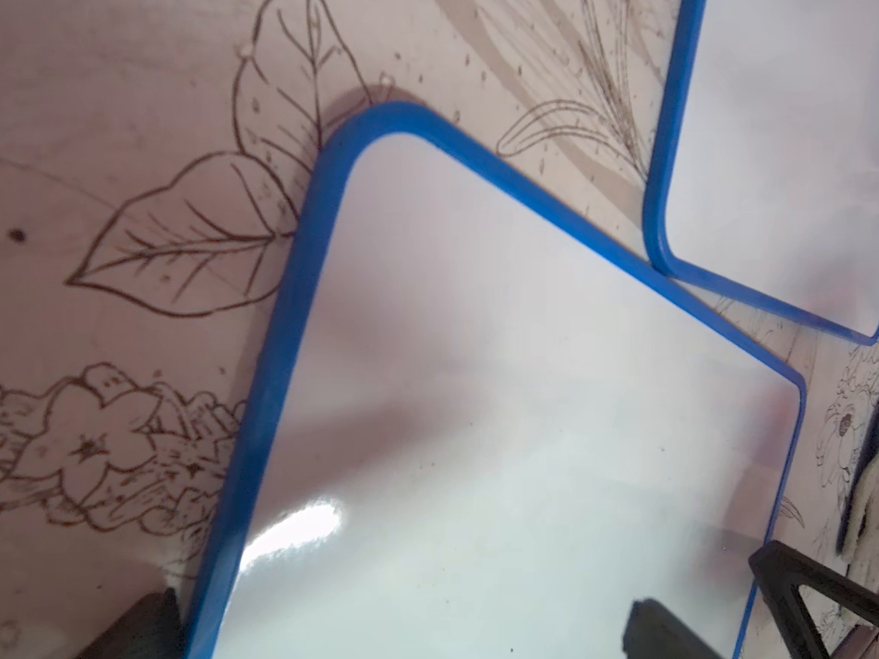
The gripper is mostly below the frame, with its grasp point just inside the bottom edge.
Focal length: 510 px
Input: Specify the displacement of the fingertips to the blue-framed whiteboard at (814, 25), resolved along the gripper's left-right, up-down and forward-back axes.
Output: 171 mm right, 103 mm up and 180 mm forward
